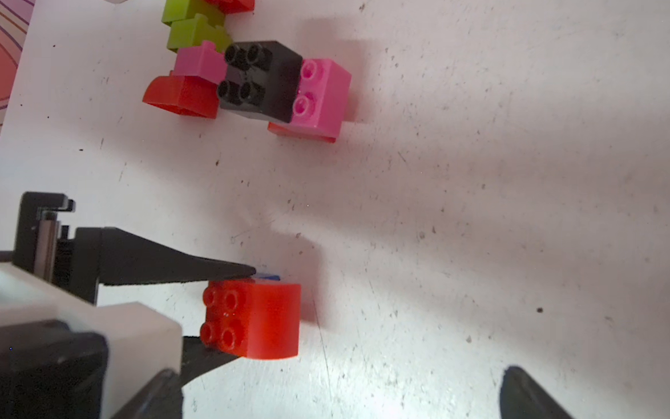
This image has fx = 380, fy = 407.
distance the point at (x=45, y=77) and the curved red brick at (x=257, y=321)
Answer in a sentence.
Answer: A string stretched from the point at (x=45, y=77) to the curved red brick at (x=257, y=321) would measure 19.7 inches.
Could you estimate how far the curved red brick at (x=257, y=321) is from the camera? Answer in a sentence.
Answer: From where the picture was taken, the curved red brick at (x=257, y=321) is about 7.6 inches away.
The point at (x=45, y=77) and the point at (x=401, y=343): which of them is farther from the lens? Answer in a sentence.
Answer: Of the point at (x=45, y=77) and the point at (x=401, y=343), the one sitting further away is the point at (x=45, y=77).
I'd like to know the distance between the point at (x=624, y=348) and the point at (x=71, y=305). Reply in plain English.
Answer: Straight-line distance, the point at (x=624, y=348) to the point at (x=71, y=305): 7.0 inches.
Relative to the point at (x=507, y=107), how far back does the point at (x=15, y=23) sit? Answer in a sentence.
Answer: Compared with the point at (x=507, y=107), the point at (x=15, y=23) is farther from the lens by 17.1 inches.
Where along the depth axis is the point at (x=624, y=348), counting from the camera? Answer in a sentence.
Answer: Seen from the camera, the point at (x=624, y=348) lies at a depth of 5.5 inches.
